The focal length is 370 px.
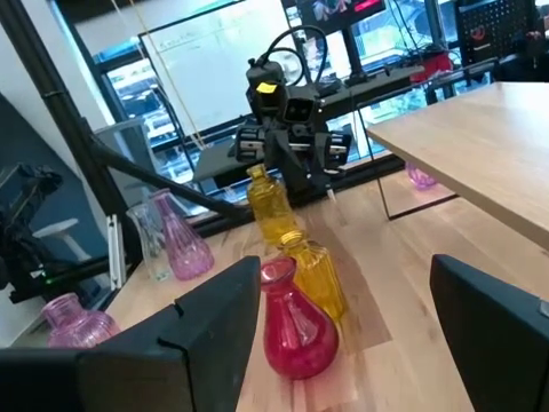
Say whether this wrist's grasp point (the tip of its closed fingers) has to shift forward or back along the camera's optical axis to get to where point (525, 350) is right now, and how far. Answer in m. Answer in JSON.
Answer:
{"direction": "back", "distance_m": 0.046}

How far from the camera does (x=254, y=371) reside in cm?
36.5

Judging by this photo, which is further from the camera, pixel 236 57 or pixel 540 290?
pixel 236 57

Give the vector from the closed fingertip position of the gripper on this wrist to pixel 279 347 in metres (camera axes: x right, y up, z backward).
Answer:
(-0.017, -0.101, -0.209)

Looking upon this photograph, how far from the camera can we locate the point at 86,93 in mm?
3138

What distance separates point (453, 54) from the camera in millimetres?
2143

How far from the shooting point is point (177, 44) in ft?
9.982

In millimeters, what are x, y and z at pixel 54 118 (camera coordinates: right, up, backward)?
(-390, 156, -705)

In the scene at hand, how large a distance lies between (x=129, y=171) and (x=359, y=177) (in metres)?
0.452

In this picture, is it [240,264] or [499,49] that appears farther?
[499,49]

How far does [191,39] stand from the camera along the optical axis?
3.031 m

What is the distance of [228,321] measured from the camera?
0.077m

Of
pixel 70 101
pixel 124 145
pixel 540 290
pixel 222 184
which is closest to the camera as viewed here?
pixel 540 290

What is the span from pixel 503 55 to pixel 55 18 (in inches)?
125.78

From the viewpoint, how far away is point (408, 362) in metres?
0.302

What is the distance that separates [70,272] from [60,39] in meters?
2.878

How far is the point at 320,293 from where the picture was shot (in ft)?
1.226

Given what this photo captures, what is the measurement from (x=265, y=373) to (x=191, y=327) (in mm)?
321

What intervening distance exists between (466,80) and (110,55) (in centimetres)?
269.3

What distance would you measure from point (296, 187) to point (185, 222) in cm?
23.1

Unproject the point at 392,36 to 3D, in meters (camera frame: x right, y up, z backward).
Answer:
(0.825, 1.181, -2.511)

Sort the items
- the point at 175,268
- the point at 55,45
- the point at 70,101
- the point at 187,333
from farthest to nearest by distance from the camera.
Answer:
the point at 55,45, the point at 70,101, the point at 175,268, the point at 187,333

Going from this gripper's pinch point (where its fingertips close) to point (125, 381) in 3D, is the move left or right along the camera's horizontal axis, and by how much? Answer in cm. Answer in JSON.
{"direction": "left", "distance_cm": 3.9}

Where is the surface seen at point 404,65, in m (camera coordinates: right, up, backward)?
(0.430, 0.463, -1.191)

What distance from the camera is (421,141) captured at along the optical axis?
0.356 meters

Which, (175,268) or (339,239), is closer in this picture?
(339,239)

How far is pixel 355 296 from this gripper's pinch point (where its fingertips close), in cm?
32.2
